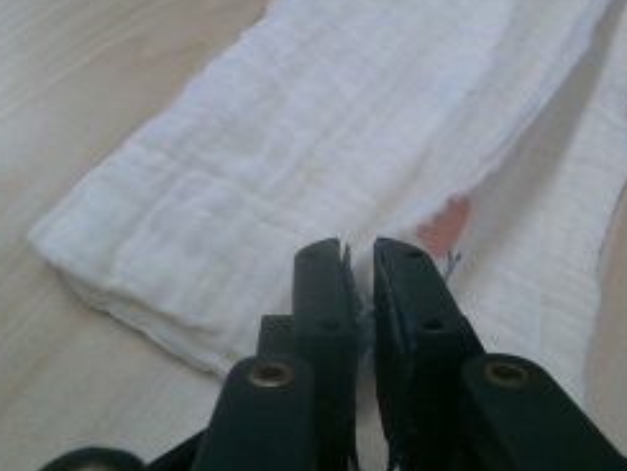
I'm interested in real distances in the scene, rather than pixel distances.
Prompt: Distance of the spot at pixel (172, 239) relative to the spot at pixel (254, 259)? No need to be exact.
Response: 2 cm

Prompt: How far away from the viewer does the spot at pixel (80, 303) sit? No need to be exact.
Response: 15 cm

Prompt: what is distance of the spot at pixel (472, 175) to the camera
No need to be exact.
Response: 17 cm

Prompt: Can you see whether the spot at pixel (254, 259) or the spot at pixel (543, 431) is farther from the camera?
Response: the spot at pixel (254, 259)

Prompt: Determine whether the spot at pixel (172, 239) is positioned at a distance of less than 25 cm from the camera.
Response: yes

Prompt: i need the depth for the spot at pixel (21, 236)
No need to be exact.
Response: 16 cm

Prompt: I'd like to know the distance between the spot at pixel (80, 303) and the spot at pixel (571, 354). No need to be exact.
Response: 13 cm

